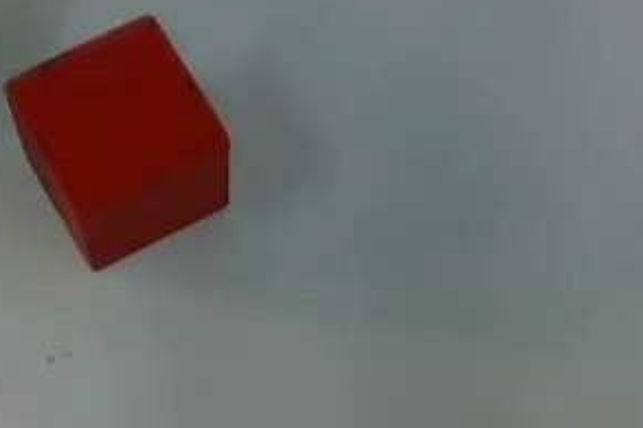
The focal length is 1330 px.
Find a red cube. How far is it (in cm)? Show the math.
Position in the image: (123, 139)
Edges: (77, 46), (170, 232)
Size in the image = √((170 − 77)² + (232 − 46)²) = 208 px
Actual size ≈ 6.3 cm
Depth = focal length × actual size / size in the image = 1330 × 6.3 / 208 = 40.3 cm
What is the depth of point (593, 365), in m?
0.41
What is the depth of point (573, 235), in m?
0.43
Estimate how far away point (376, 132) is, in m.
0.44
